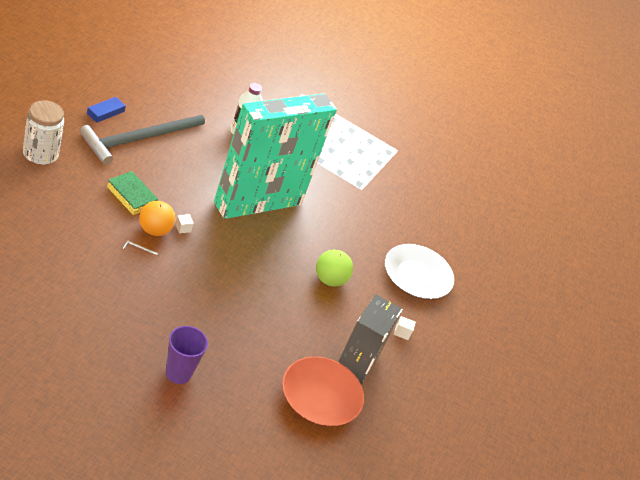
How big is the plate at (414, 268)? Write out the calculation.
Real size ≈ 16.5 cm
Endpoints: (387, 255), (451, 287)
Size in pixels = √((451 - 387)² + (287 - 255)²) = 72 px
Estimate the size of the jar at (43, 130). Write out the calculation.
Real size ≈ 14.0 cm
Endpoints: (39, 163), (47, 101)
Size in pixels = √((47 - 39)² + (163 - 101)²) = 63 px
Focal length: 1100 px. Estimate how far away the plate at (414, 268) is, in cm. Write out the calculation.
Depth = focal length × real size / size in pixels = 1100 × 16.5 / 72 = 252.1 cm
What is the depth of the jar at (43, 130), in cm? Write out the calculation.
Depth = focal length × real size / size in pixels = 1100 × 14.0 / 63 = 244.4 cm
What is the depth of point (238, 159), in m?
2.383
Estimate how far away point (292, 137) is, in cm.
239.6
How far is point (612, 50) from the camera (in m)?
3.539
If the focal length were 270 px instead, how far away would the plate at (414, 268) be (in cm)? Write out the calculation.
Depth = focal length × real size / size in pixels = 270 × 16.5 / 72 = 61.9 cm
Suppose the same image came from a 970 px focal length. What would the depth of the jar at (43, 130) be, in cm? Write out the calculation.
Depth = focal length × real size / size in pixels = 970 × 14.0 / 63 = 215.6 cm
